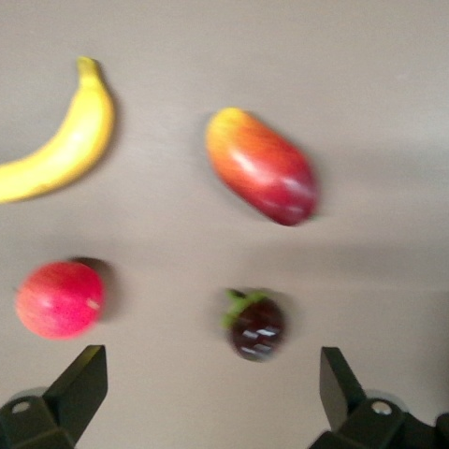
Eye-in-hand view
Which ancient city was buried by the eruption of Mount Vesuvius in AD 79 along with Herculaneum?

Pompeii was buried by that eruption.

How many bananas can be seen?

There is one banana.

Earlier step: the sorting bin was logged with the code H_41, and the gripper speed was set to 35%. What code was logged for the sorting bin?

The code H_41.

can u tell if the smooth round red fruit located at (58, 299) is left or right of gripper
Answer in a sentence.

The answer is left.

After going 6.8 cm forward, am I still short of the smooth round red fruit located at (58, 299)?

Yep.

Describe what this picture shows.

A banana, a red and yellow mango-like fruit, a round red fruit and a dark fruit with a green top lie on a plain greyish surface, with two black gripper fingers at the bottom edge.

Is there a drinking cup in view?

No, there is no drinking cup in view.

